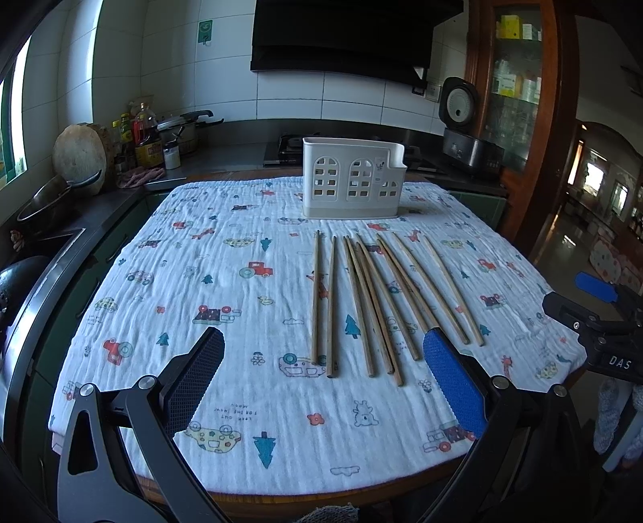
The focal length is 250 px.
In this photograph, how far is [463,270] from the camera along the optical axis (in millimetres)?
358

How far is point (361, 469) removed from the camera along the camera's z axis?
0.142m

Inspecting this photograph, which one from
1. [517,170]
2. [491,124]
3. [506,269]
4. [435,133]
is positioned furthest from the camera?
[435,133]

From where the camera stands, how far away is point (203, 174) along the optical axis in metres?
0.672

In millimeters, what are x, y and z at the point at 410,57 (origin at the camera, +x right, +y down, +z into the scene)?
(439, -1025, 887)

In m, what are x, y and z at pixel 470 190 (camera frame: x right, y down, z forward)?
(0.623, -0.299, 0.898)

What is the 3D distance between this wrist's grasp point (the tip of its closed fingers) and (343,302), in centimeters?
16.5

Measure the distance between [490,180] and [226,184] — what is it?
46.14 inches

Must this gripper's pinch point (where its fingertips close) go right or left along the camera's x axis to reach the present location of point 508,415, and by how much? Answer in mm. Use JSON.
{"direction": "right", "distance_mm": 54}

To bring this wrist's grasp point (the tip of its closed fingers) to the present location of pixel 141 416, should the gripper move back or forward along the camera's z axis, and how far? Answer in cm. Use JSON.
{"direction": "back", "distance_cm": 8.5}

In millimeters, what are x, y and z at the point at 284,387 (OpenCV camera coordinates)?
(-36, 115, 201)

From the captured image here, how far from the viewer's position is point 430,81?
1036 millimetres

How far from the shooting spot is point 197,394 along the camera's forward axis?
0.249 feet

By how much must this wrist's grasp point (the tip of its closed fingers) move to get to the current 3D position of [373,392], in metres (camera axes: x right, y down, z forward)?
(0.045, 0.086, 0.071)

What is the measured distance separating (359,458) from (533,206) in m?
1.279

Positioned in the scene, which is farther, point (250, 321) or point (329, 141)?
point (329, 141)

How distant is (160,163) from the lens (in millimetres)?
793

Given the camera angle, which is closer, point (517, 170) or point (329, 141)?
point (329, 141)

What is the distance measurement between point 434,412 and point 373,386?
66mm

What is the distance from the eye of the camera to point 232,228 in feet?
1.375

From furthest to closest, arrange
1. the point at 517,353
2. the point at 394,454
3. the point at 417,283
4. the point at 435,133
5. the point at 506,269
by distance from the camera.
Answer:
the point at 435,133
the point at 506,269
the point at 417,283
the point at 517,353
the point at 394,454

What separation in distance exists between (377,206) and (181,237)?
1.210ft

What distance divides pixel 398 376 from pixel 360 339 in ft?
0.192

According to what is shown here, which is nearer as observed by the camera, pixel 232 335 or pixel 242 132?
pixel 232 335

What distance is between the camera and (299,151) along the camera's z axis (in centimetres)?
91.6

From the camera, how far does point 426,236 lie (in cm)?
43.0

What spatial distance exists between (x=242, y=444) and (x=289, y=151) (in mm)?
958
